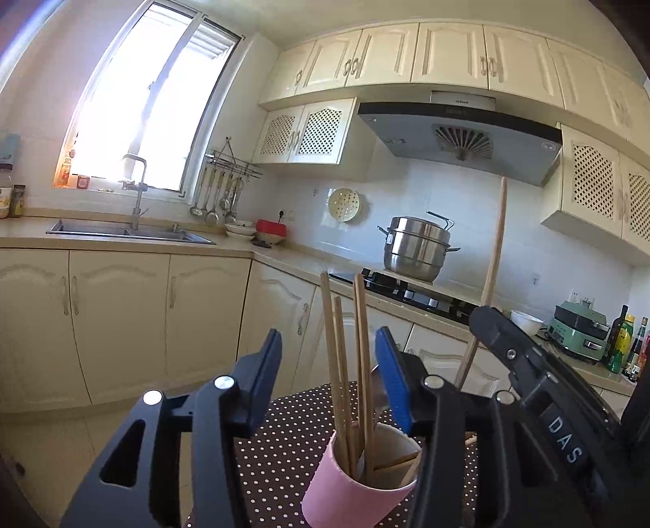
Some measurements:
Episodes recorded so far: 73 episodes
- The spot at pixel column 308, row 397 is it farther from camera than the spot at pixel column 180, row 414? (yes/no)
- Yes.
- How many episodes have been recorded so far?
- So far, 73 episodes have been recorded.
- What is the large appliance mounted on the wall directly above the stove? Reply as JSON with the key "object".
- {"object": "range hood"}
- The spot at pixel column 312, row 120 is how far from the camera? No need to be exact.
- Depth: 1.3 m.
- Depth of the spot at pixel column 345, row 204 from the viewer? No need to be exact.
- 1.5 m.
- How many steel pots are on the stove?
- There is one steel pot on the stove.
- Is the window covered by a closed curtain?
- No, the window has no curtain drawn across it.
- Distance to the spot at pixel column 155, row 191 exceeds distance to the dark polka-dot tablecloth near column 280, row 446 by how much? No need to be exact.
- Around 0.9 m deeper.
